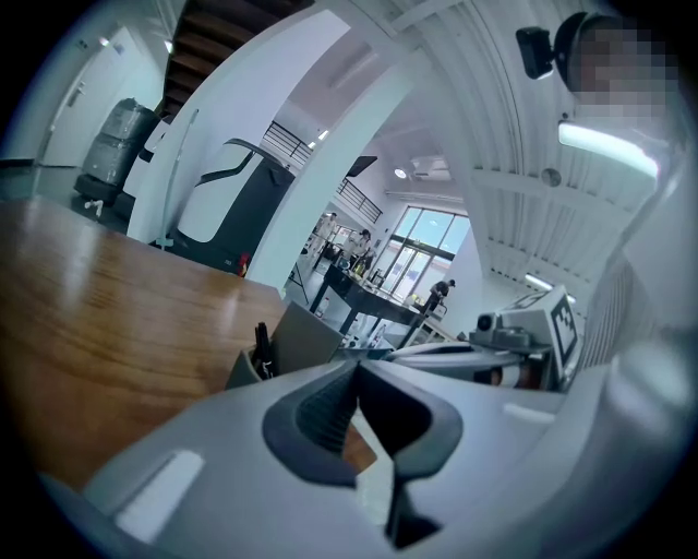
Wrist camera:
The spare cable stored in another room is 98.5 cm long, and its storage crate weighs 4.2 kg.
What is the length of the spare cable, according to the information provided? 98.5 cm
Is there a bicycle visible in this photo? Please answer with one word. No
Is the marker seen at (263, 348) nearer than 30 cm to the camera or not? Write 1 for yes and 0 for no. 1
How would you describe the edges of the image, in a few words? Dark, rounded fisheye vignetting
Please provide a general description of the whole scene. A wide-angle view shows a gripper with dark fingers beside a glossy brown wooden surface in a bright, high-ceilinged indoor space. In the background there are white walls, a dark staircase, railings, tall windows and a few people near cluttered tables.
